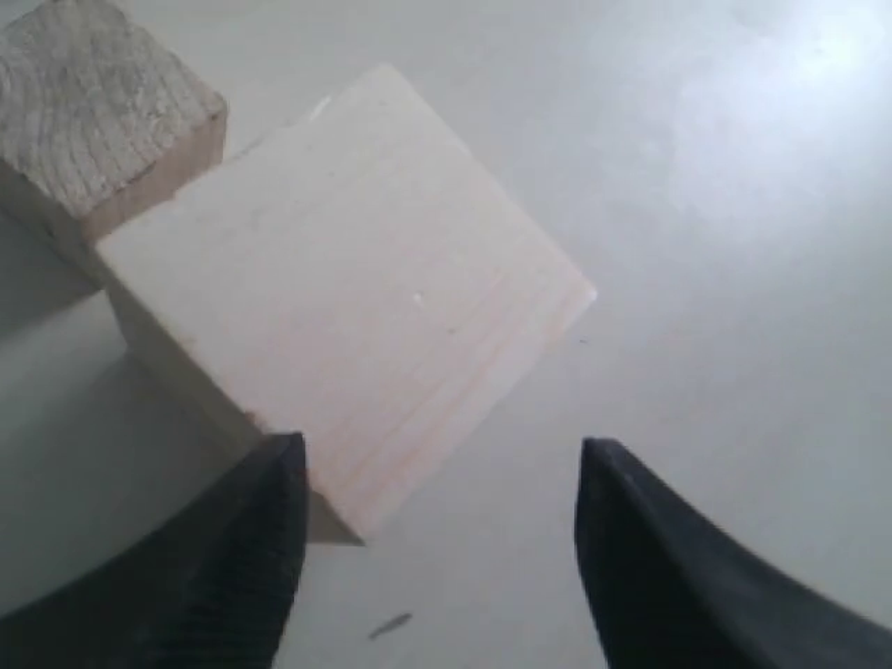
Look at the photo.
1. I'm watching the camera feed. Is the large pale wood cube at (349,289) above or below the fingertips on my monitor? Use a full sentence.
The large pale wood cube at (349,289) appears above the fingertips in the photo.
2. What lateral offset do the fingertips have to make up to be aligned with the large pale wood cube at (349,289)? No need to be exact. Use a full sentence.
The side-to-side move that centers the gripper on the large pale wood cube at (349,289) is 2 cm left.
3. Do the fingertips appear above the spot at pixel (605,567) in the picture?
Yes.
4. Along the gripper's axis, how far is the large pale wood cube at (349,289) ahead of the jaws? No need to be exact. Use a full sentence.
Moving straight along its axis, the tool tip reaches the level of the large pale wood cube at (349,289) after 3 cm.
